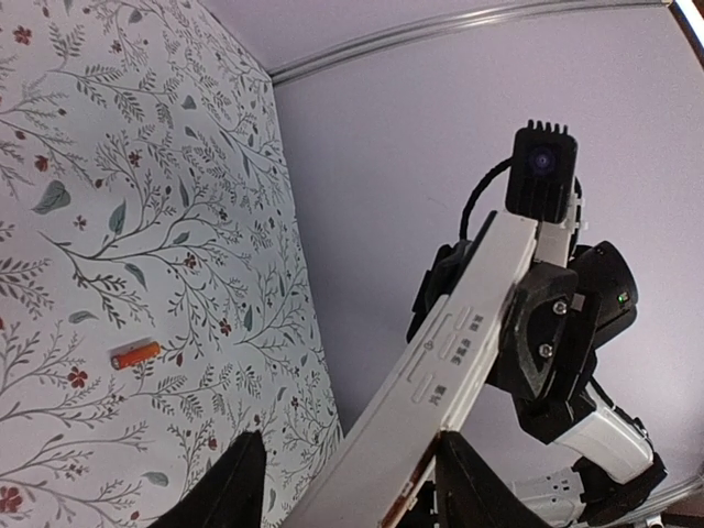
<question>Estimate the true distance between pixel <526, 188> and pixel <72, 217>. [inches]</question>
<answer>11.0 inches</answer>
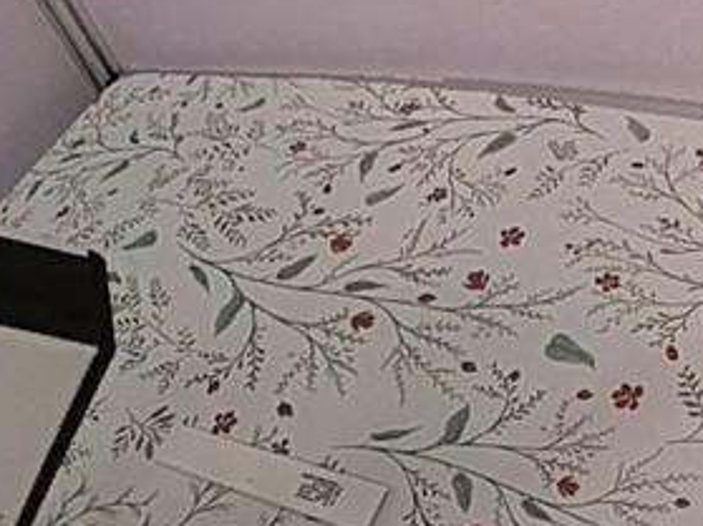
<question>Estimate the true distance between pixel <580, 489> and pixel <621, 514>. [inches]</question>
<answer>1.0 inches</answer>
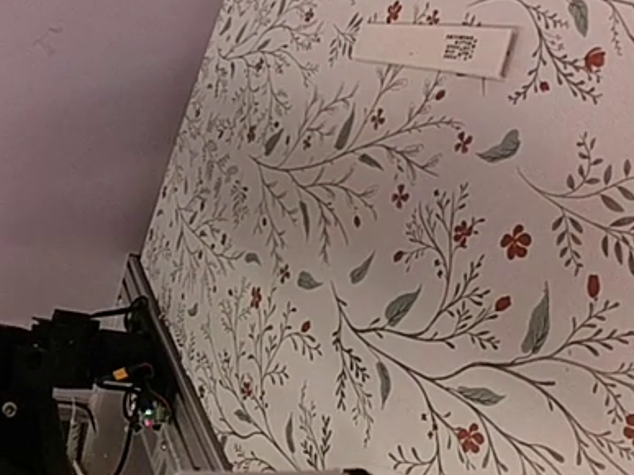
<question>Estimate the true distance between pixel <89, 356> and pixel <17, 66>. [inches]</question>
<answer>15.3 inches</answer>
